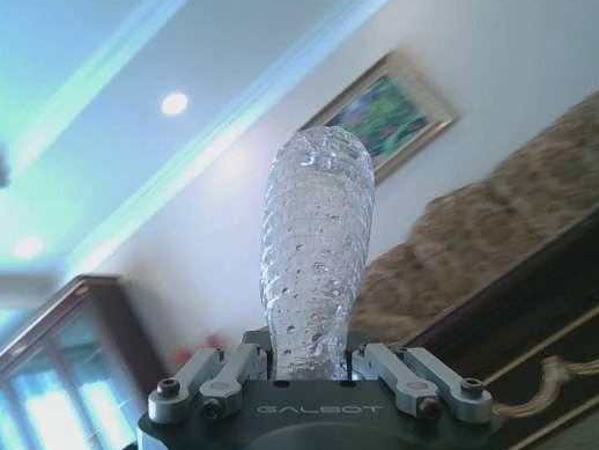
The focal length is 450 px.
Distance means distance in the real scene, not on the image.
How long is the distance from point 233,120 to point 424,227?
133.6 cm

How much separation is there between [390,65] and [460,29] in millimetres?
384

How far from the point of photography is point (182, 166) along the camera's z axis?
2.817 meters

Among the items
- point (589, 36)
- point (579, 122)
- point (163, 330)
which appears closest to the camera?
point (579, 122)

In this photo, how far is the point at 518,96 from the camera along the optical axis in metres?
2.257

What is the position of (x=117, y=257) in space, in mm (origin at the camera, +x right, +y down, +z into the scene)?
(-1212, 216, 2956)

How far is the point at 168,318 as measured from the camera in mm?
2786

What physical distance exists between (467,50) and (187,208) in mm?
1805

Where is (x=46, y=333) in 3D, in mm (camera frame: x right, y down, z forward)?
(-1519, 654, 2629)

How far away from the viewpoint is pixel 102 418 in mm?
2497

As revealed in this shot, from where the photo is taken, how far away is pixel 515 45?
2.280 metres

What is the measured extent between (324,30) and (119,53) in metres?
1.130

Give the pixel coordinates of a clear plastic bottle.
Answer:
[318,235]

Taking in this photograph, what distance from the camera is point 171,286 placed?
9.185ft

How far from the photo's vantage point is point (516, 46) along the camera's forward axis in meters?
2.278

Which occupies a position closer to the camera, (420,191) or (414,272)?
(414,272)

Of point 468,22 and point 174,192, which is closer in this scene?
point 468,22

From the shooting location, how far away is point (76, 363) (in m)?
2.588
